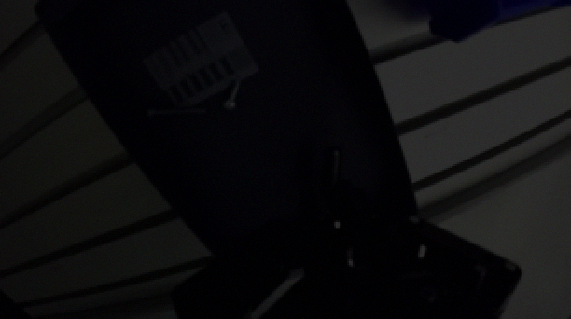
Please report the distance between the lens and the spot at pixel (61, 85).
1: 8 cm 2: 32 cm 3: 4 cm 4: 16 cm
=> 4
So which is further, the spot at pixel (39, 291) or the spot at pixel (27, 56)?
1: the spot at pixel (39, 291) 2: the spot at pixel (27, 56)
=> 1
